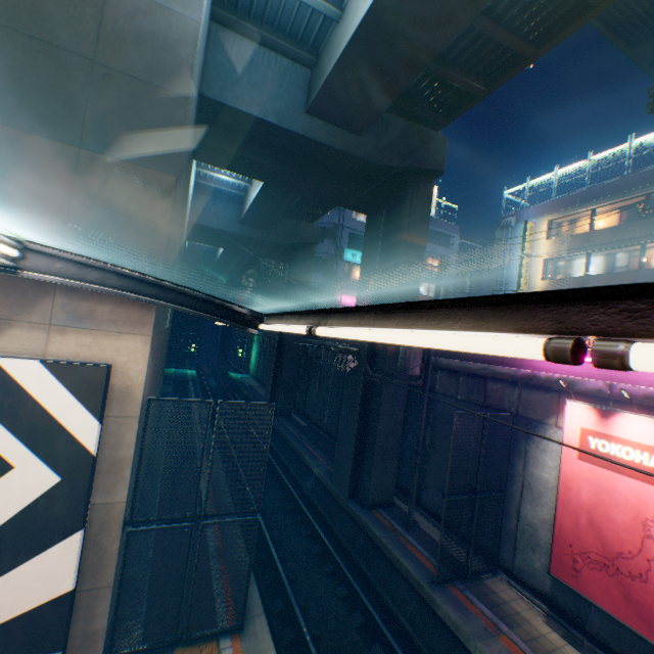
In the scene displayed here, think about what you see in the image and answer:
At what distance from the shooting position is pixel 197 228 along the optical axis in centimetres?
2336

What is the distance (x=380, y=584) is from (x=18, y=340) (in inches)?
455

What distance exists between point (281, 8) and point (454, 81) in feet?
18.7

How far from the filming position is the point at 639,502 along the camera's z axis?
690cm

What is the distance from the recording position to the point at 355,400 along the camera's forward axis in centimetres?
1402

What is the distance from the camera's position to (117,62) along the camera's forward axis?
5719 millimetres

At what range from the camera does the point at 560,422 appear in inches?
357

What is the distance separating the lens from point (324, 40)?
1000 cm

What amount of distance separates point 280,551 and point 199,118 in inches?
587

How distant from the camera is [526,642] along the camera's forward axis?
7.67m

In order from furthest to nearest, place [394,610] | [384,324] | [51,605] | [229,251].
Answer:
[229,251] → [394,610] → [51,605] → [384,324]

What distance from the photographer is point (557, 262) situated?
24.2 metres

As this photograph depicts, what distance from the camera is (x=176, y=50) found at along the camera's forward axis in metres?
6.09

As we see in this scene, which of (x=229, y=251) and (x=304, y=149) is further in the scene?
(x=229, y=251)

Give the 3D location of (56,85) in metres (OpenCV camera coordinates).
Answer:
(-4.45, -3.98, 5.39)

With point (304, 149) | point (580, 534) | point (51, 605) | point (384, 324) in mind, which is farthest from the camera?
point (304, 149)

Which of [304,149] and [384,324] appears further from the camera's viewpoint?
[304,149]

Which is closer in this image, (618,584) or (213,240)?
(618,584)

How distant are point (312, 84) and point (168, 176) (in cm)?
741

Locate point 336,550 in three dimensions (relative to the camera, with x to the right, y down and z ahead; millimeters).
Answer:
(356, 8188, 11992)

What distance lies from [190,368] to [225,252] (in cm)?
1840

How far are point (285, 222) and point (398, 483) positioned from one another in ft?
63.0

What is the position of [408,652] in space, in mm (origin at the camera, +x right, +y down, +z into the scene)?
(2073, 8305, 8344)
